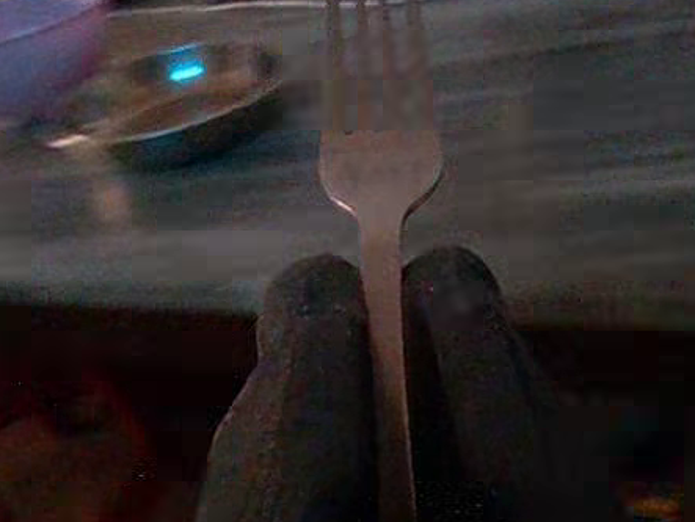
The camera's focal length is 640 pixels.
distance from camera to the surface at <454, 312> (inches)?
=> 3.1 inches
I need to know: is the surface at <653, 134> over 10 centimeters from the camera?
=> yes
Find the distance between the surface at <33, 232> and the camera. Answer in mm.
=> 309 millimeters
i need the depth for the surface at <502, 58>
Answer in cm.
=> 38.5 centimeters
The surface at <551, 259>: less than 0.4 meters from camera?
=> yes
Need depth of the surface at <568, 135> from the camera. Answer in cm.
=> 29.4 centimeters
